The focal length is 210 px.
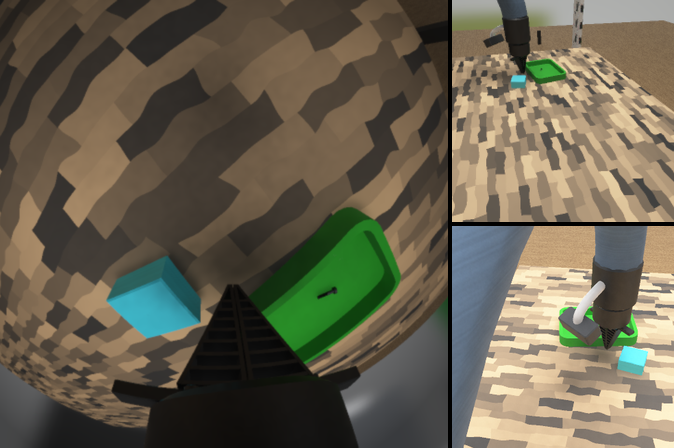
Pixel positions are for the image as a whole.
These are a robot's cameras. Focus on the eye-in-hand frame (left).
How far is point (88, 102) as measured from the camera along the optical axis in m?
0.077

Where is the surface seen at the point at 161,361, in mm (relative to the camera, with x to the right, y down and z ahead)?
(-60, 141, 170)

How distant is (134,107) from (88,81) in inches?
1.32

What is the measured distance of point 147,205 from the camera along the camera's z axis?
0.342 feet

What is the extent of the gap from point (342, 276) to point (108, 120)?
184 mm

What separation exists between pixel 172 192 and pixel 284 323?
13.4cm

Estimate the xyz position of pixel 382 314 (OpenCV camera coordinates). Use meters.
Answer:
(0.197, 0.109, 0.182)

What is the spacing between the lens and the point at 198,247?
0.386 ft

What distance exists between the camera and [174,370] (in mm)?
180

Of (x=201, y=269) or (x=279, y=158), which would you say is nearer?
(x=279, y=158)

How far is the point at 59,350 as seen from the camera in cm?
16.6

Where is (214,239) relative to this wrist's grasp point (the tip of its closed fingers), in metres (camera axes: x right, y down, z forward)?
(-0.010, -0.028, 0.007)

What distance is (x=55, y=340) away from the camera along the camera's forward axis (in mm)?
156

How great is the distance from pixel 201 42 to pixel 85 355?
30.4cm

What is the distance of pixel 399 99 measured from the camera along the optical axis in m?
0.088

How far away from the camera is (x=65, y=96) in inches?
2.86

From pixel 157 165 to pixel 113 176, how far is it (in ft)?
0.084

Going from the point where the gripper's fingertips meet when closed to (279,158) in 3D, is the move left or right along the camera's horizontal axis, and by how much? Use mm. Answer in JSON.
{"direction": "right", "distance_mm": 24}

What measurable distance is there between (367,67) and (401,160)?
0.069 metres

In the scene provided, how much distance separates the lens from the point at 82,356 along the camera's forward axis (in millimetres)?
169

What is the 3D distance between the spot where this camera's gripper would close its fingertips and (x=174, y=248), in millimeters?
41

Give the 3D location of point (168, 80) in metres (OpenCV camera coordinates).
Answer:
(-0.025, -0.069, 0.080)

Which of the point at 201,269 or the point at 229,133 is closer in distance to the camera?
the point at 229,133
